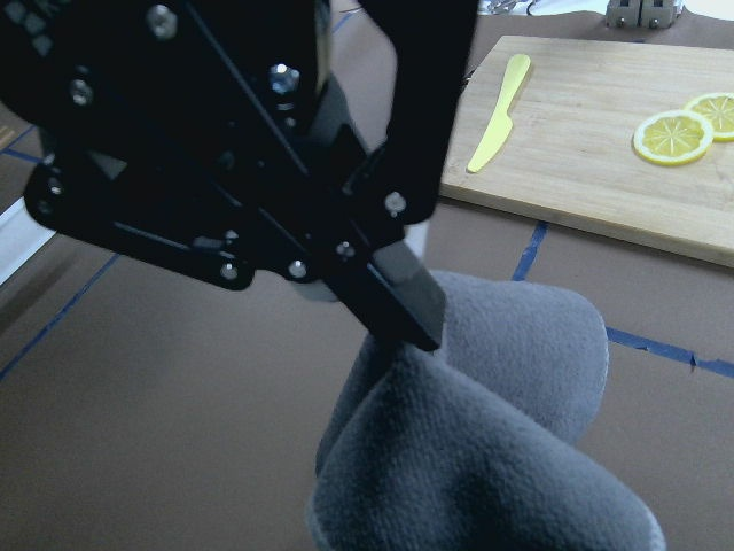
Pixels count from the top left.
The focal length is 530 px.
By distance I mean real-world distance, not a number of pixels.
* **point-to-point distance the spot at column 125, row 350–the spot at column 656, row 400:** 42.0 cm
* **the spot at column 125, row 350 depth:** 47.2 cm
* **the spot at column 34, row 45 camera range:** 9.7 cm
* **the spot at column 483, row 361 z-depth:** 19.2 cm
